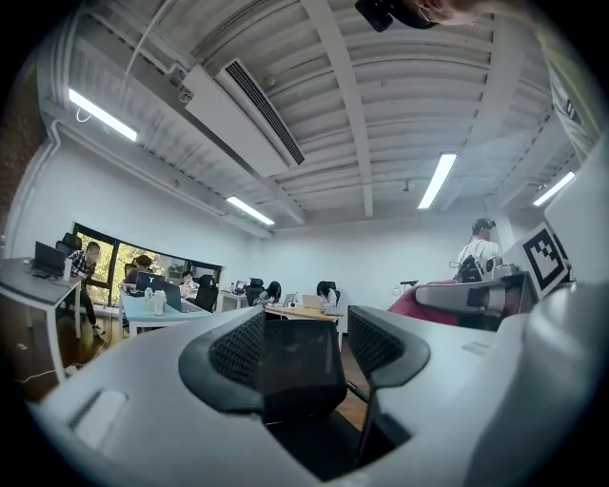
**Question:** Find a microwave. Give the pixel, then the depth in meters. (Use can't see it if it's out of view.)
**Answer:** can't see it

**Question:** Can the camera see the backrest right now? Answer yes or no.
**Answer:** Yes

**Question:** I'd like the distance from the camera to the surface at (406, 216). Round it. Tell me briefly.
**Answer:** 2.7 m.

